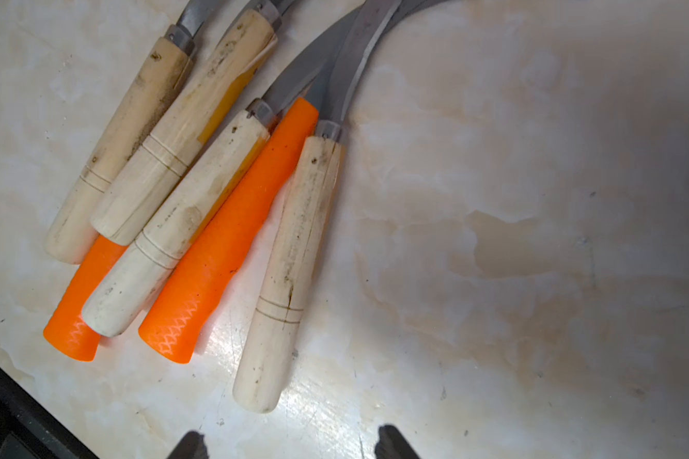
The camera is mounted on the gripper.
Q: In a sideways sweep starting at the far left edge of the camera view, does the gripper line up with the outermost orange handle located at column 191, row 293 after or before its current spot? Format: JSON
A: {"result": "before"}
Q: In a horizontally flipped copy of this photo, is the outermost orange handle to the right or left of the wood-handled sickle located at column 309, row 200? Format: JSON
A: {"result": "right"}
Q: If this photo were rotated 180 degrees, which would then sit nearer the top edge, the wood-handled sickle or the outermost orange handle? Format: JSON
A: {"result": "the outermost orange handle"}
